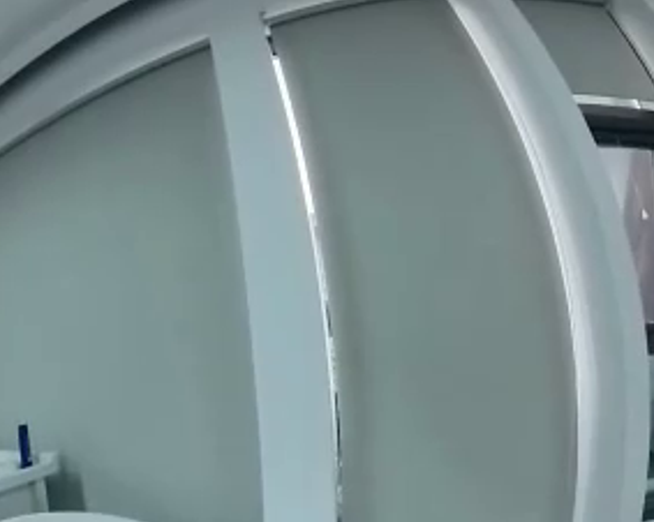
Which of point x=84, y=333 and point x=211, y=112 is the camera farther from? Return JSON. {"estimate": "point x=211, y=112"}
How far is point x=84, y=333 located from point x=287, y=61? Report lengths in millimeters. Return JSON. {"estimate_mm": 1395}
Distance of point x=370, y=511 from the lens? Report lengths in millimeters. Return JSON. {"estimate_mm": 939}
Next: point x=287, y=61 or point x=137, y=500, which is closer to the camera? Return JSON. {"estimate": "point x=137, y=500"}
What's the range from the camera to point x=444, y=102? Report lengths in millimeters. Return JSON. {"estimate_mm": 1350}
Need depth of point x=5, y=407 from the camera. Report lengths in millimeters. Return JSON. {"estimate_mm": 1052}
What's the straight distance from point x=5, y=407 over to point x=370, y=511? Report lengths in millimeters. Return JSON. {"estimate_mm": 1659}
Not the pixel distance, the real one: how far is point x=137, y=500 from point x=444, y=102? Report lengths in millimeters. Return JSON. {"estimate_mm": 1831}
